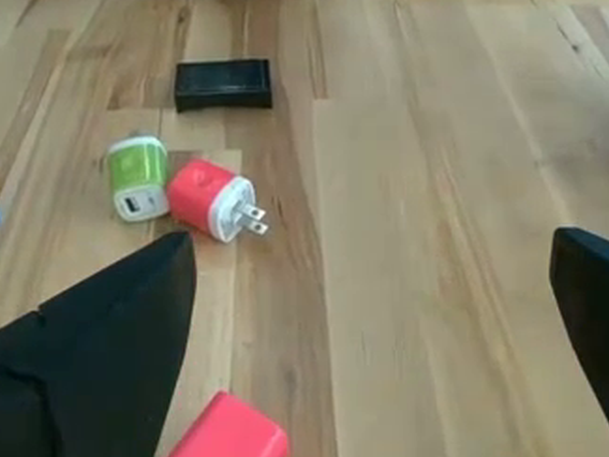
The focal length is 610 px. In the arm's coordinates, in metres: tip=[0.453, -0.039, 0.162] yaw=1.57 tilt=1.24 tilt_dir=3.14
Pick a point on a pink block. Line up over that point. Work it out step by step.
Pink block: pixel (231, 450)
Where the gripper would land: below the picture
Offset right in the picture ≈ -0.042 m
Offset up in the picture ≈ 0.021 m
Picture right, in the arm's axes = (cos(yaw), sin(yaw)) = (cos(1.57), sin(1.57)) = (0.001, 1.000)
Picture up, in the arm's axes = (-sin(yaw), cos(yaw)) = (-1.000, 0.001)
Move = offset right × picture right + offset up × picture up = -0.042 × (0.001, 1.000) + 0.021 × (-1.000, 0.001) = (-0.021, -0.042) m
New position = tip + move = (0.453, -0.039) + (-0.021, -0.042) = (0.432, -0.081) m
Length of the move = √((-0.021)² + (-0.042)²) = 0.047 m
Already lined up (within 0.02 m)? 0.047 ≥ 0.02, so no
